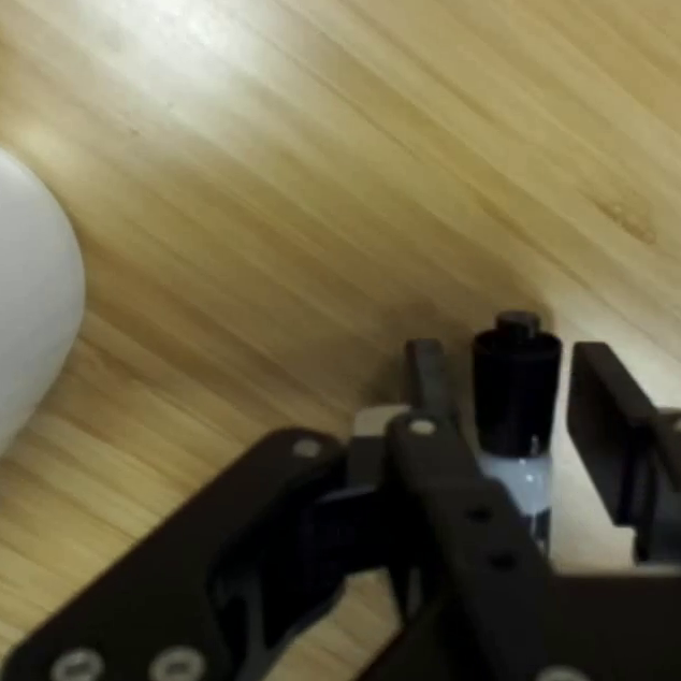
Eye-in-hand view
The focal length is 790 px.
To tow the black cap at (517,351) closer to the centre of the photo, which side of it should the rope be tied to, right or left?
left

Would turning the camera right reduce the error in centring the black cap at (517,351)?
yes

